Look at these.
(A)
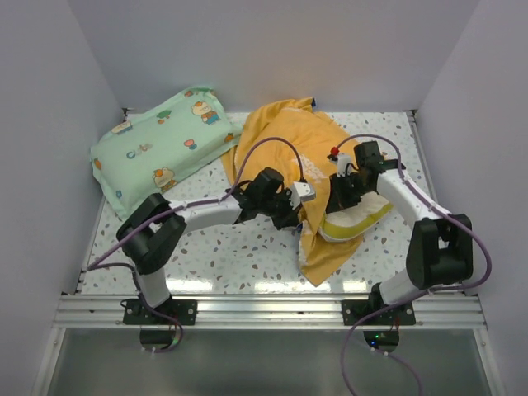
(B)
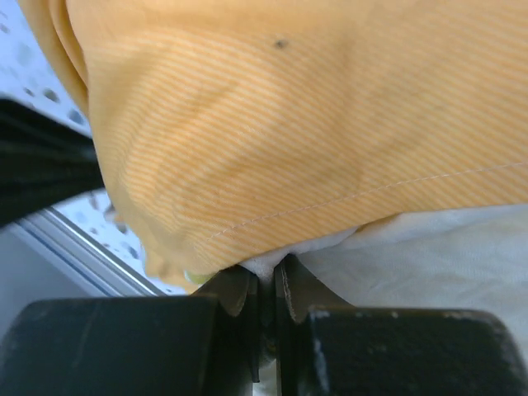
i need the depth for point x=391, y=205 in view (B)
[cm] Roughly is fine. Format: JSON {"answer_cm": 10}
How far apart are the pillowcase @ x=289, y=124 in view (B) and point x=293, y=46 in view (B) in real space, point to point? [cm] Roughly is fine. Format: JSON {"answer_cm": 2}
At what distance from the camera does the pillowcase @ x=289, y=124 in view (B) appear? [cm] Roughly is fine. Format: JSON {"answer_cm": 9}
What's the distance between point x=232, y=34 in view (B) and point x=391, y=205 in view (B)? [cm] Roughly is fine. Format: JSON {"answer_cm": 7}
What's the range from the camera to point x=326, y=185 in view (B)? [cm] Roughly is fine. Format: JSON {"answer_cm": 10}
